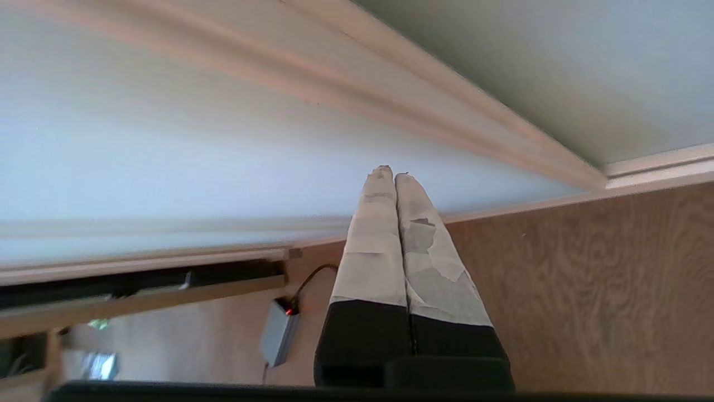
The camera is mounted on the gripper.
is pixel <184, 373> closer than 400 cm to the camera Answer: yes
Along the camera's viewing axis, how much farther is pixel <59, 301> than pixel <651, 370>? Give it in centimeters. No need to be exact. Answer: around 21 cm
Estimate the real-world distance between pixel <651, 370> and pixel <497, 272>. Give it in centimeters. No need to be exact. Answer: around 32 cm
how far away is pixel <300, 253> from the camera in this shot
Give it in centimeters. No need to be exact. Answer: around 125 cm
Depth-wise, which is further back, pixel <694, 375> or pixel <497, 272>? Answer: pixel <497, 272>
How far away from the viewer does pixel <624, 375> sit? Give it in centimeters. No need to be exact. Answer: around 68 cm
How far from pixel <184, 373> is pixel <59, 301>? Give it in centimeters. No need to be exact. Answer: around 109 cm
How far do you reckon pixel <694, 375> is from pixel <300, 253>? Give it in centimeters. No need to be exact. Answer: around 101 cm
